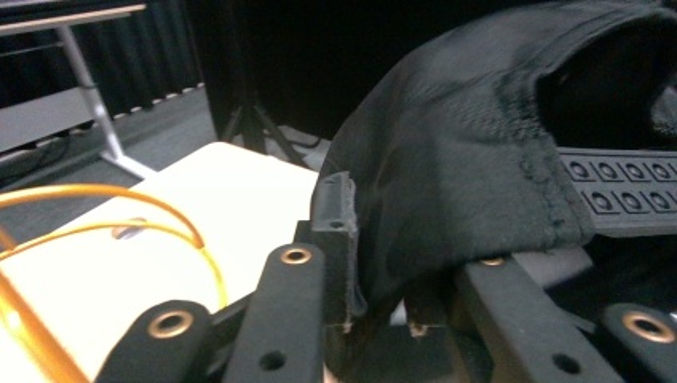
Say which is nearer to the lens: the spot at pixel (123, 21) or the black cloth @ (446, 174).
the black cloth @ (446, 174)
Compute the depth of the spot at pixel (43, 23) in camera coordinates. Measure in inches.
about 38.2 in
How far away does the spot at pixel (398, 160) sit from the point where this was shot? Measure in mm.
about 96 mm
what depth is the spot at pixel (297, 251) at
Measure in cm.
about 7.6 cm
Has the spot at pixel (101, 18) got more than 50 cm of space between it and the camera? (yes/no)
yes
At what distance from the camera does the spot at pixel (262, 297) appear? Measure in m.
about 0.062 m
